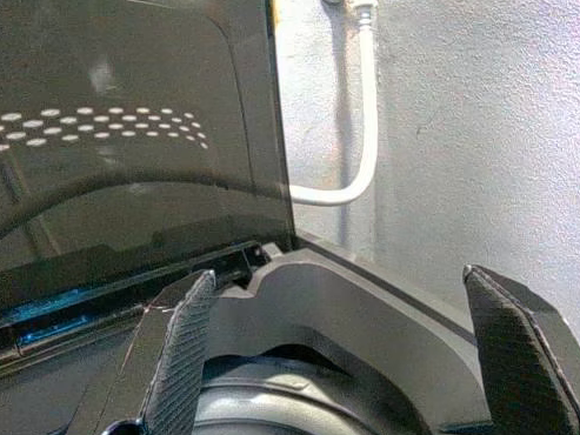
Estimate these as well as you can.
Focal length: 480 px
<question>need distance the white hose @ column 370, row 106 to the raised tinted lid @ column 75, row 131
(Unit: centimetres) Use a full sentence.</question>
<answer>From the white hose @ column 370, row 106 to the raised tinted lid @ column 75, row 131 it is 38.6 cm.</answer>
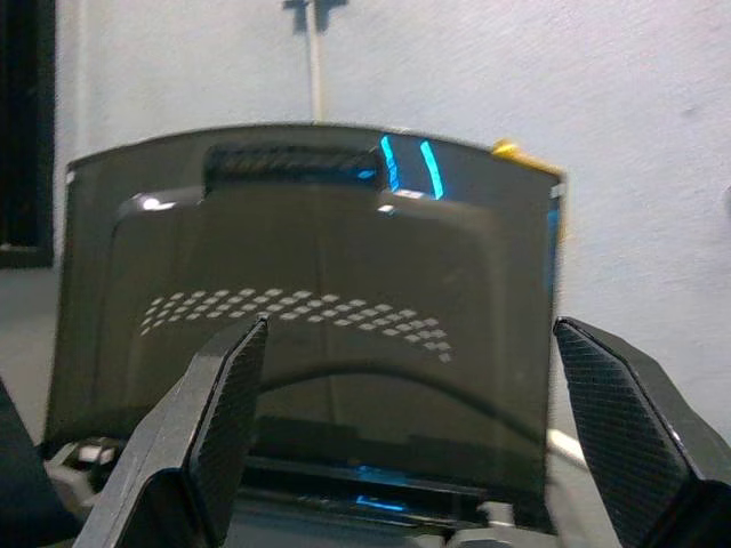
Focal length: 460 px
<question>need distance the upright lid @ column 308, row 308 to point column 383, row 508
(Unit: centimetres) Use a full sentence.</question>
<answer>From the upright lid @ column 308, row 308 to point column 383, row 508 it is 15.7 cm.</answer>
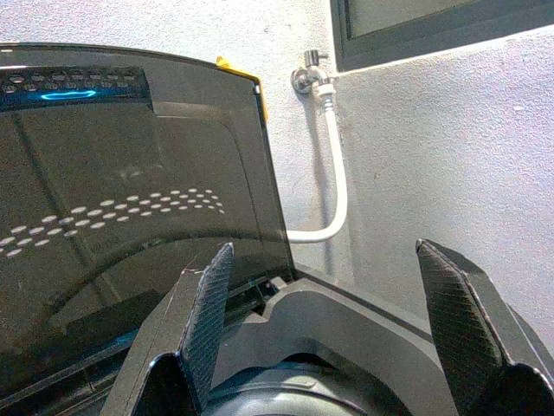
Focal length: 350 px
<question>need distance the raised dark lid @ column 130, row 172 to the wall tap @ column 304, row 81
(Unit: centimetres) Use a full sentence.</question>
<answer>From the raised dark lid @ column 130, row 172 to the wall tap @ column 304, row 81 it is 42.4 cm.</answer>
